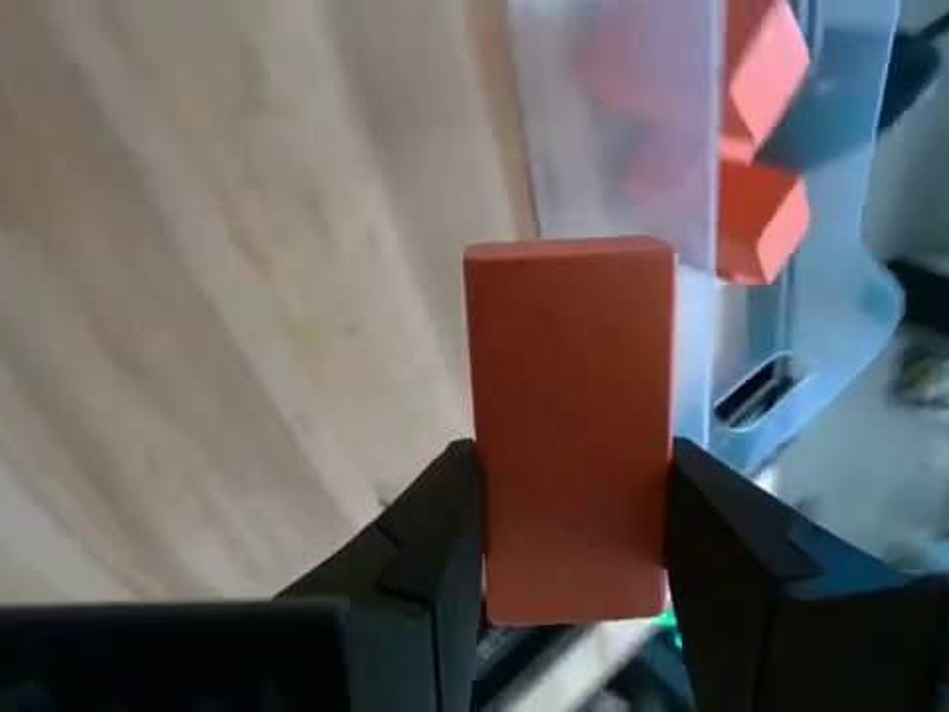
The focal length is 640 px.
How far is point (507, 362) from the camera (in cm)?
8.9
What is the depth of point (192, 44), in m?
0.148
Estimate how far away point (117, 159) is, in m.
0.147
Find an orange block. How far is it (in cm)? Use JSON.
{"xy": [568, 297], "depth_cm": 8.6}
